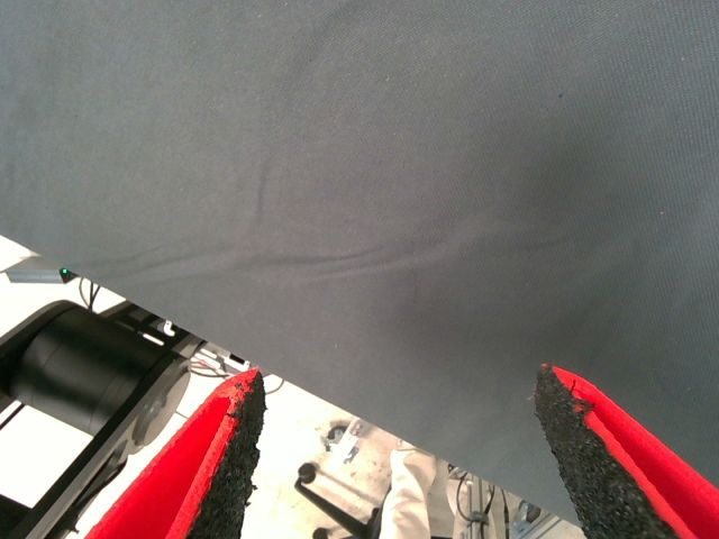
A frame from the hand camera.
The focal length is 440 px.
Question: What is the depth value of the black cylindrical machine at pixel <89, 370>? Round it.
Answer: Estimated at 19 in.

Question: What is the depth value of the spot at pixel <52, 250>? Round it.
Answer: Estimated at 9 in.

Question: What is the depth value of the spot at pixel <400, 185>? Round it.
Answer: Estimated at 7 in.

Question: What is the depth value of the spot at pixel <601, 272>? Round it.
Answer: Estimated at 7 in.

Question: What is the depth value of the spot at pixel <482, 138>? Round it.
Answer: Estimated at 6 in.

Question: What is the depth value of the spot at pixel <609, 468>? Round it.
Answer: Estimated at 3 in.

